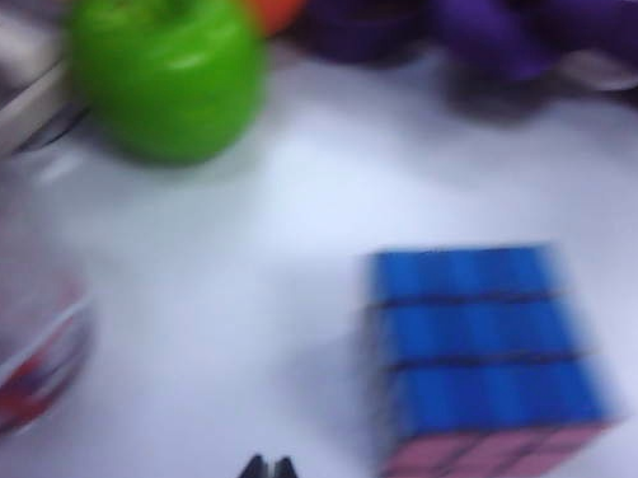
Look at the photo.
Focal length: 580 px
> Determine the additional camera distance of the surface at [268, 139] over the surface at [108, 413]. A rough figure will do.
~3 inches
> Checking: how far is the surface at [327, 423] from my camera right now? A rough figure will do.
~8 inches
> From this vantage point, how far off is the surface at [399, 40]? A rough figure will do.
~12 inches
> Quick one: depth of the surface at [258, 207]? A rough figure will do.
~10 inches
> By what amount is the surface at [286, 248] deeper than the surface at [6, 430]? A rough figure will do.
~2 inches
